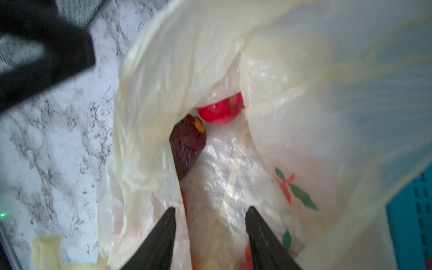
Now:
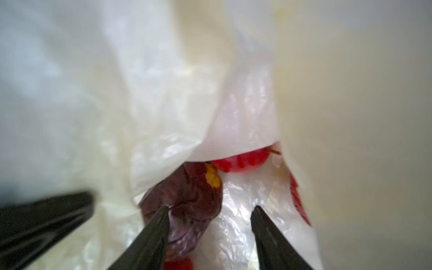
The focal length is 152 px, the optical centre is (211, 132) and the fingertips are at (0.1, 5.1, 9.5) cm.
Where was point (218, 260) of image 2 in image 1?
[203, 193]
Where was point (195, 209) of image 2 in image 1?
[188, 140]
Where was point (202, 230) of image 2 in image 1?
[192, 157]
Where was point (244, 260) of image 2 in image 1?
[221, 191]
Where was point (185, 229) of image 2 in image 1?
[181, 153]
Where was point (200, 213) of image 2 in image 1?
[190, 143]
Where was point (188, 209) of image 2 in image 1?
[183, 139]
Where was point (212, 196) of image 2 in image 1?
[198, 135]
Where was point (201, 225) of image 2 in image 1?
[191, 153]
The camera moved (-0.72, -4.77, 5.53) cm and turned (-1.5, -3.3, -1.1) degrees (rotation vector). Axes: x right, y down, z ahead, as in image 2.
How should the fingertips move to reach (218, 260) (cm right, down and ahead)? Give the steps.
In image 1: (203, 193)
Lens distortion: small
With the camera's turn undone = (203, 193) rotated by (1.5, 3.3, 1.1) degrees = (211, 188)
Shift in y = 188 − 260 = -72 px
Pixels from centre = 188 − 132 = 56 px
Depth = (focal length × move down − pixels from centre × move ahead) ÷ shift = (152 × (-4.77) − 56 × 5.53) ÷ (-72) = (-725.04 − 309.68) ÷ (-72) = -1034.72 ÷ (-72) = 14.4 cm
Right of the camera ≈ 0.6 cm
Down from the camera ≈ 11.4 cm
Offset = (right, down, depth) − fingertips = (0.6, 11.4, 14.4) − (0.1, 5.1, 9.5) = (0.5, 6.3, 4.9) cm
If I closed now, would that point be between the fingertips? no
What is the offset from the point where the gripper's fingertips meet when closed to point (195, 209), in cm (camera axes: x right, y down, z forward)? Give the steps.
In image 1: (188, 140)
Lens distortion: small
With the camera's turn undone = (188, 140) rotated by (1.5, 3.3, 1.1) degrees = (197, 136)
Shift in y = 136 − 209 = -73 px
Pixels from centre = 136 − 132 = 4 px
Depth = (focal length × move down − pixels from centre × move ahead) ÷ shift = (152 × (-4.77) − 4 × 5.53) ÷ (-73) = (-725.04 − 22.12) ÷ (-73) = -747.16 ÷ (-73) = 10.2 cm
Right of the camera ≈ -1.1 cm
Down from the camera ≈ 4.8 cm
Offset = (right, down, depth) − fingertips = (-1.1, 4.8, 10.2) − (0.1, 5.1, 9.5) = (-1.2, -0.3, 0.7) cm
If I closed now, would that point be between the fingertips? maybe
